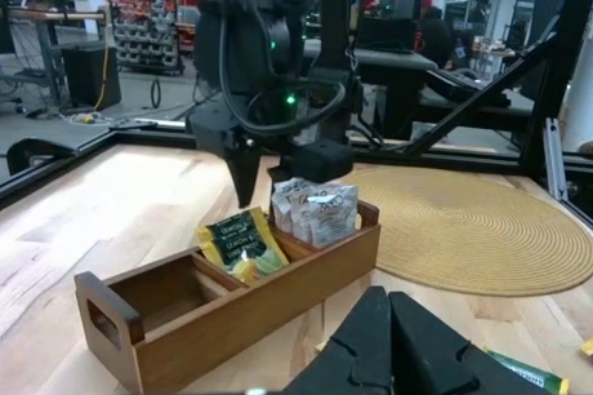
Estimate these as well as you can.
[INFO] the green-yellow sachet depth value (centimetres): 34.6
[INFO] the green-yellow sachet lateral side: left
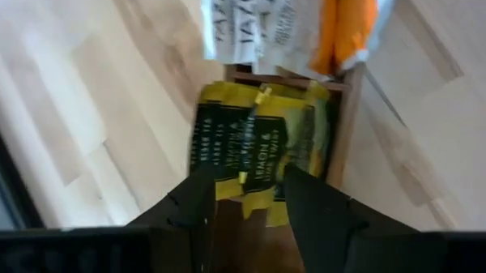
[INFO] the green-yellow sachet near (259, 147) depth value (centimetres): 12.9
